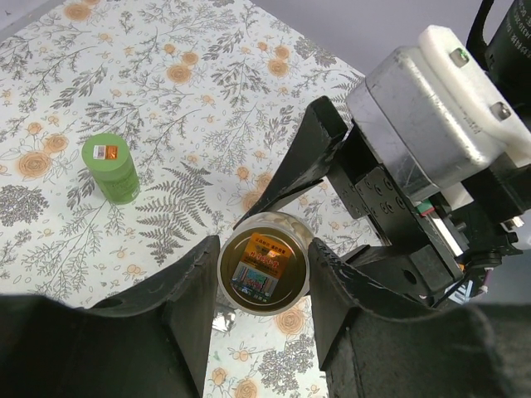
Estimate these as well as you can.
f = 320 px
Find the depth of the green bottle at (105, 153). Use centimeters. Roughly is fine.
36 centimeters
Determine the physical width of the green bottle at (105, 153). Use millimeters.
47 millimeters
